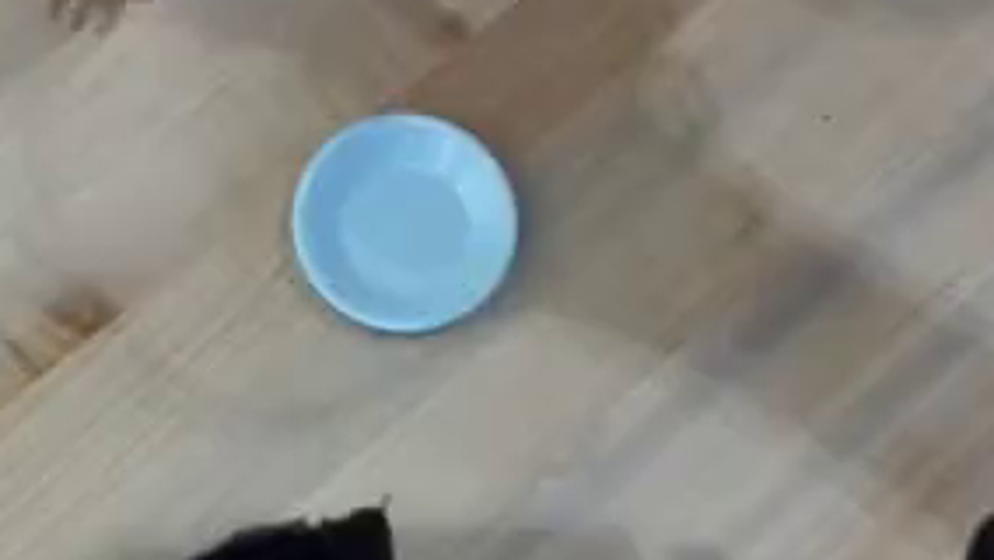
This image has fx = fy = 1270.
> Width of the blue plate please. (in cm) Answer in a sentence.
The width across the blue plate works out to 7.8 cm.
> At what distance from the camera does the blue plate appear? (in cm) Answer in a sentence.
The z-distance from the camera to the blue plate is 45.4 cm.
